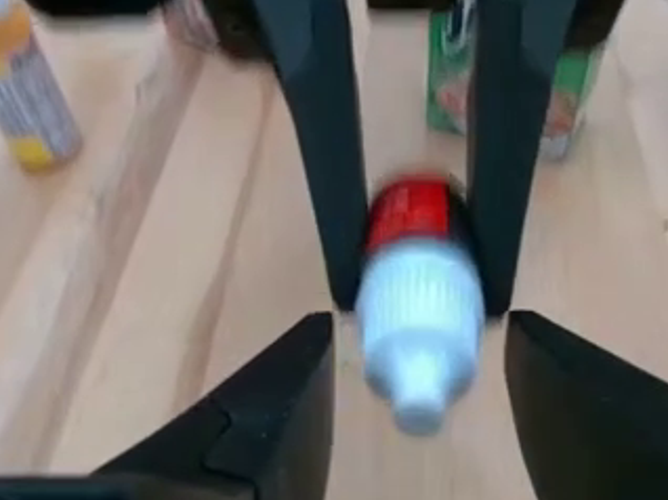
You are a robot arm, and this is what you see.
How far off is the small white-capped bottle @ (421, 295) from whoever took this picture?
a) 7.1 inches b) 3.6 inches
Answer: b
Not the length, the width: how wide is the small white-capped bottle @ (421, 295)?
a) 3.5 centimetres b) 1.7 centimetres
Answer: b
